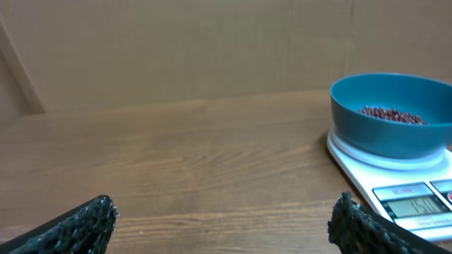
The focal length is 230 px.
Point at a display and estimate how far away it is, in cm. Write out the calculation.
Location: (419, 205)
Endpoints: (392, 209), (436, 204)
Span in pixels = √((436 − 392)² + (209 − 204)²) = 44 px
Real span ≈ 5.0 cm
Distance from the camera = focal length × real span / span in pixels = 230 × 5.0 / 44 = 26.1 cm
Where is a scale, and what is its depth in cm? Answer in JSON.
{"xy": [404, 186], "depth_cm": 27.5}
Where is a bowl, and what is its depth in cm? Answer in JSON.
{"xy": [418, 95], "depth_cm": 35.0}
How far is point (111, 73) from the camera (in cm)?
56.6
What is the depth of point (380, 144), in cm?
28.2
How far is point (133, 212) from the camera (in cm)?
30.1
